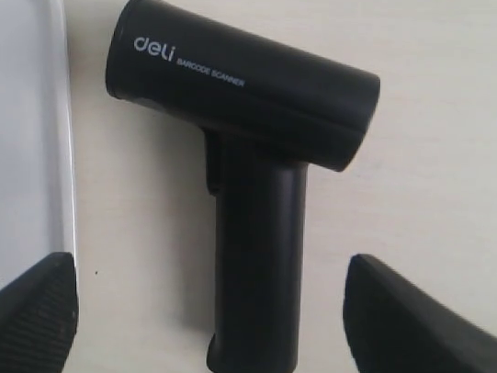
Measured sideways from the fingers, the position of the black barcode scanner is 2.2 cm right.
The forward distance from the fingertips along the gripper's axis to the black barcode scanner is 5.1 cm.
